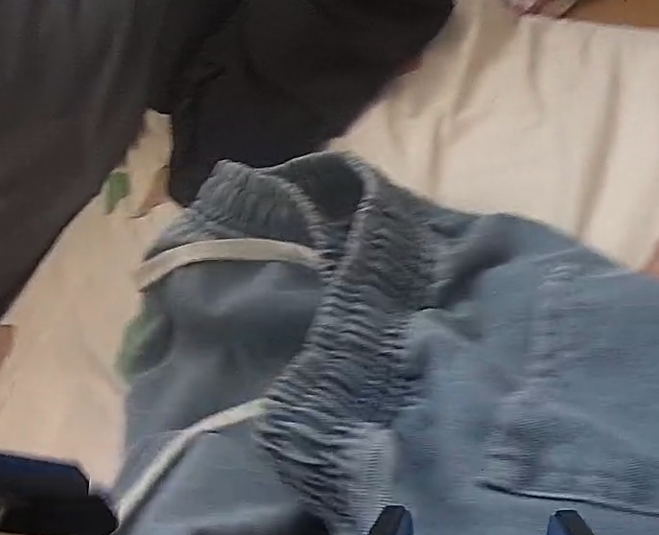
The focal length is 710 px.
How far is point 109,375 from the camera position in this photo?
1.660 ft

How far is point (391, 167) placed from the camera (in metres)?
0.474

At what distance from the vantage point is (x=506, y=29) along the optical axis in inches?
19.95

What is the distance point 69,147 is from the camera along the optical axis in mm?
648

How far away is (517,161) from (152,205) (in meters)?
0.323

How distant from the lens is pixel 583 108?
43.0 centimetres

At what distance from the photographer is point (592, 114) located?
16.66 inches

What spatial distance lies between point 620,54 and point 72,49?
1.538 feet

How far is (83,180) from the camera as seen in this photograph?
0.670 meters

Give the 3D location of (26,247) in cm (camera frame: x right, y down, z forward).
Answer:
(-30.1, -2.6, 66.2)

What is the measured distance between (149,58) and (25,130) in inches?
5.29

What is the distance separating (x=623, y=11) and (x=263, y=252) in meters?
0.354

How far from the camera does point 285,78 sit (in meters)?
0.514

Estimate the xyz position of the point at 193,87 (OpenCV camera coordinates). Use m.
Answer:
(-0.118, -0.150, 0.583)

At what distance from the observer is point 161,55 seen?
612 millimetres

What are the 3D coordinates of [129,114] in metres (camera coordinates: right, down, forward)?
(-0.194, -0.146, 0.652)

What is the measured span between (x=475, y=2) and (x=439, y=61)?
2.29 inches

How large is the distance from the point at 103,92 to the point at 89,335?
230 mm
